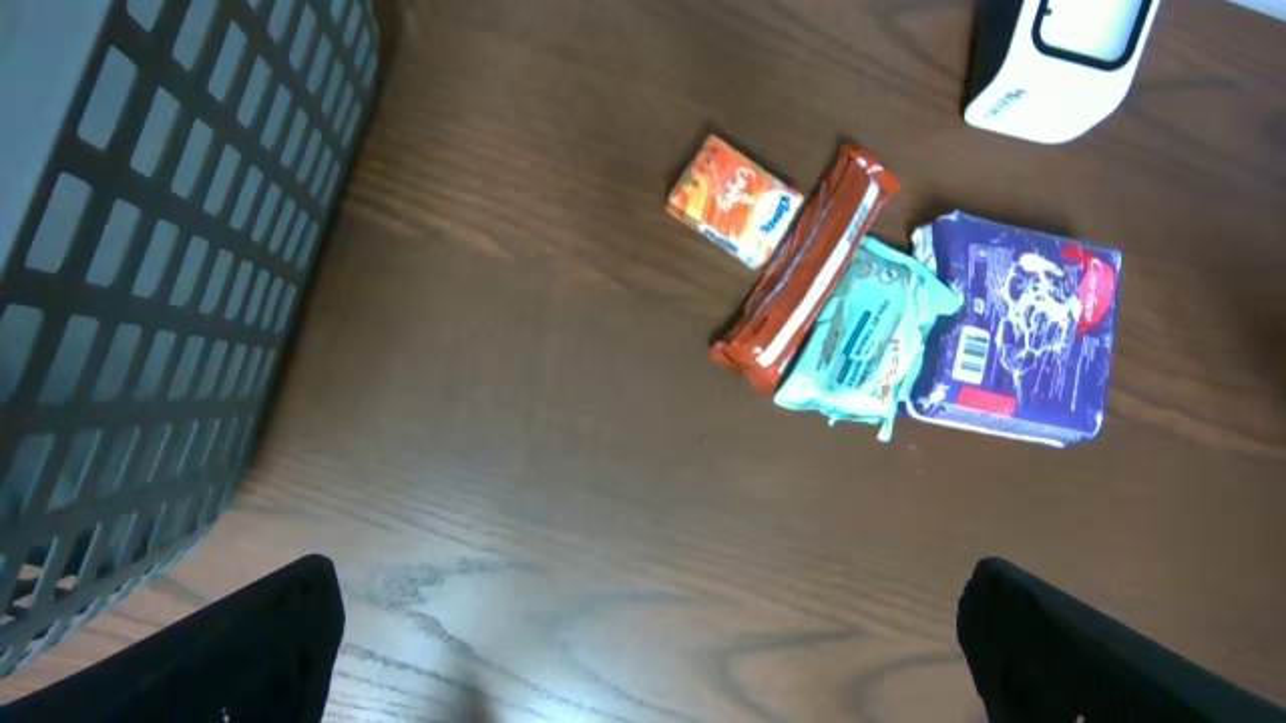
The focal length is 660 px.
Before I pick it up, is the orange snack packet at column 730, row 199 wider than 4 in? no
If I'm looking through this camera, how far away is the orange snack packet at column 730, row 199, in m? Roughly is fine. 0.41 m from the camera.
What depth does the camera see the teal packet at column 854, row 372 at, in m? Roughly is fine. 0.41 m, roughly.
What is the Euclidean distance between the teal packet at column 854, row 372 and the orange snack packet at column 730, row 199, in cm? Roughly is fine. Best guess: 13 cm.
